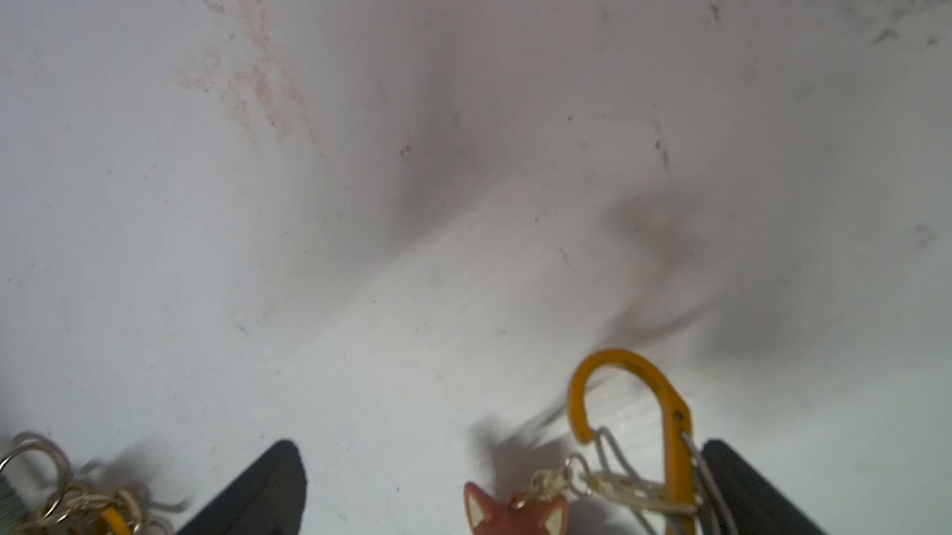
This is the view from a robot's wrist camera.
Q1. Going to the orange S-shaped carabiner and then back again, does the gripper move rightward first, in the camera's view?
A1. Yes.

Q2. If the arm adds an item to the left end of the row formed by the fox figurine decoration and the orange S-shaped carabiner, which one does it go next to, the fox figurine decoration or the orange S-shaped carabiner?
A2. The fox figurine decoration.

